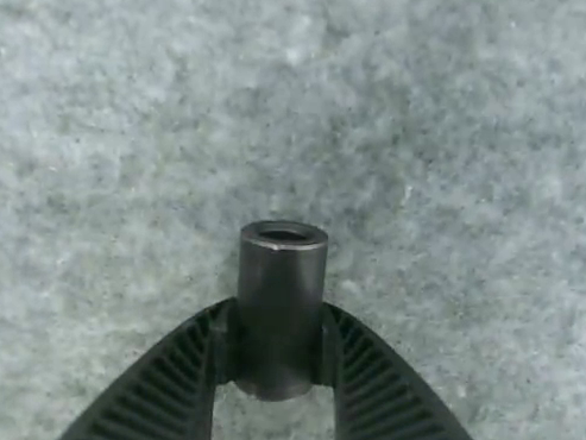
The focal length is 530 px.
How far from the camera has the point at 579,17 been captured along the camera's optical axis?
12.7 cm

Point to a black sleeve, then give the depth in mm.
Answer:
(282, 290), 111 mm

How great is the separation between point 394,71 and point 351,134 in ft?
0.06

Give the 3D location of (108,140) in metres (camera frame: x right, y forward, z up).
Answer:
(-0.043, 0.129, 0.019)

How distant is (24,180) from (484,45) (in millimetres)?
113

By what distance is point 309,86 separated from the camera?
0.13 meters

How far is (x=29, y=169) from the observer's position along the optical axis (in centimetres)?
12.9

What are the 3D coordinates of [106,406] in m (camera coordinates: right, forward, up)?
(-0.031, 0.091, -0.031)

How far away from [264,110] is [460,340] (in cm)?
7.6

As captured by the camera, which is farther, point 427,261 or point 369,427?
point 427,261

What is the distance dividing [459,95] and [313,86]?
1.39 inches

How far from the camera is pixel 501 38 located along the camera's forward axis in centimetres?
12.7

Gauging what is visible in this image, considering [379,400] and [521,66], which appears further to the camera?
[521,66]

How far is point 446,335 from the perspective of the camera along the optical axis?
135 mm

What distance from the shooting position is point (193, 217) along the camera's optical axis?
5.14 inches

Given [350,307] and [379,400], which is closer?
[379,400]

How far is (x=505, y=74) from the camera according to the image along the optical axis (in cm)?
12.8

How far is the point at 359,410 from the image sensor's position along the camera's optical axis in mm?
92
